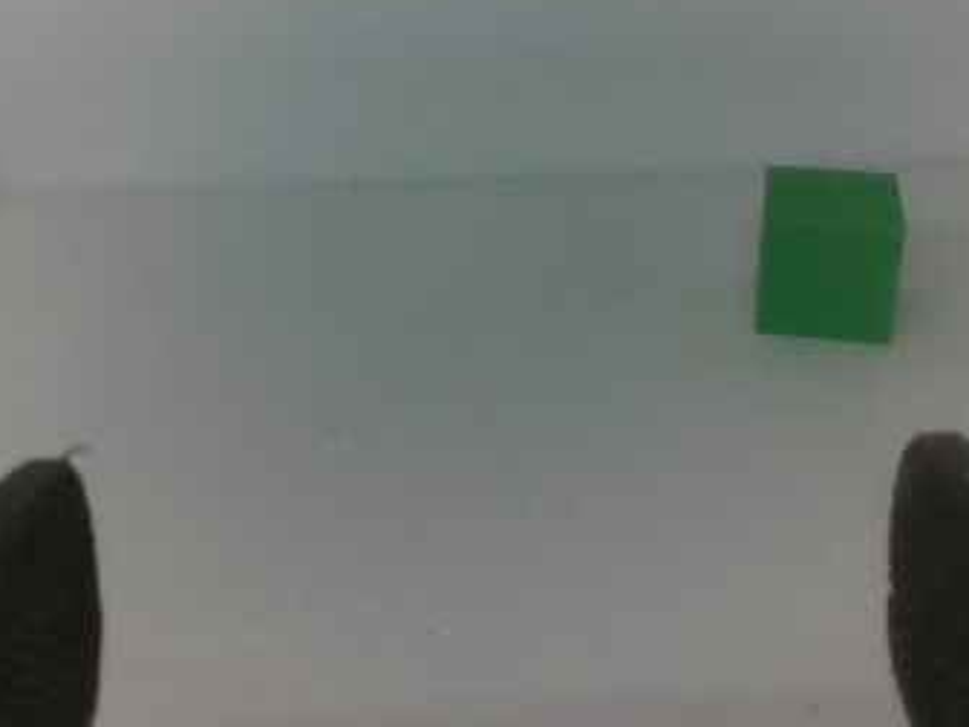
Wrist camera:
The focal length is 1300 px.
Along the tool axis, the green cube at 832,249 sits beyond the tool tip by 36cm.
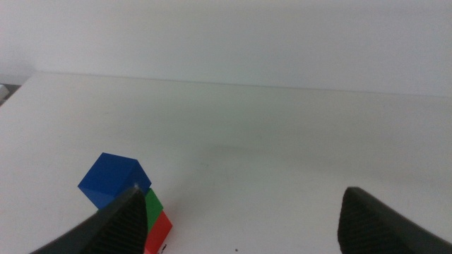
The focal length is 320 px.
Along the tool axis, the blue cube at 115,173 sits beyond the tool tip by 21cm.
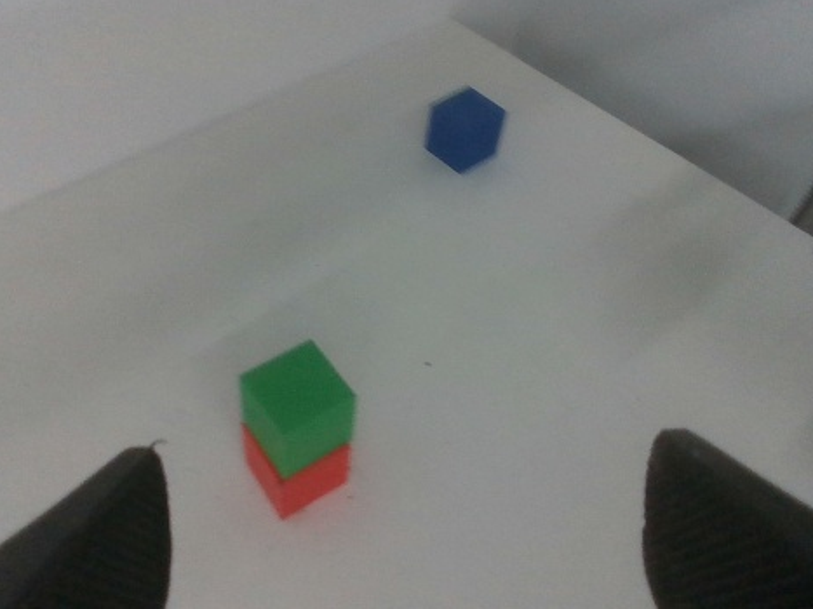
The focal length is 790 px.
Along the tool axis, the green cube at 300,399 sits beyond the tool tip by 29cm.
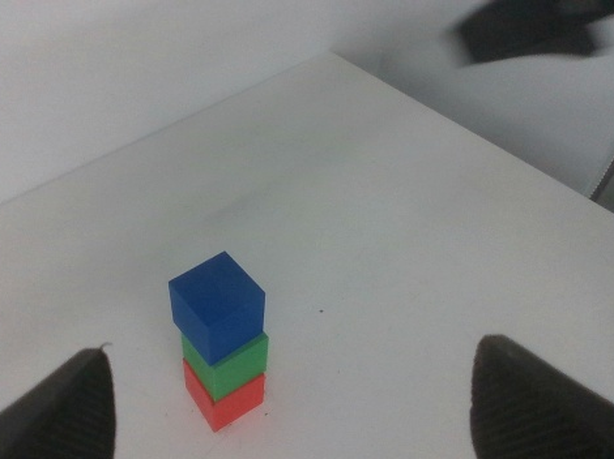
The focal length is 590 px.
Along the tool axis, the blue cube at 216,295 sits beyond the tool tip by 27cm.
